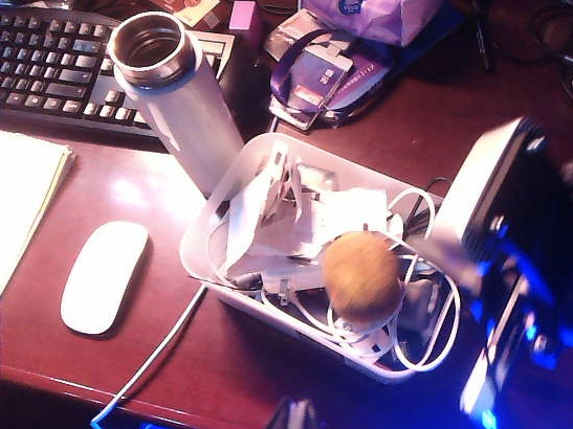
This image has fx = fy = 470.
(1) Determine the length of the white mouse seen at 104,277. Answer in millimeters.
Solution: 117 mm
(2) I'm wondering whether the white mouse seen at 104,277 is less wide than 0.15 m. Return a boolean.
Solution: true
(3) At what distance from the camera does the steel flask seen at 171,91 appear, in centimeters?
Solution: 34.7 cm
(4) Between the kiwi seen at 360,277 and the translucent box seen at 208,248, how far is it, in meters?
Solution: 0.149 m
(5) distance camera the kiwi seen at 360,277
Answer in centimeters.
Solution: 35.5 cm
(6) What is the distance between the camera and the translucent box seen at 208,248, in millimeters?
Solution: 421 mm
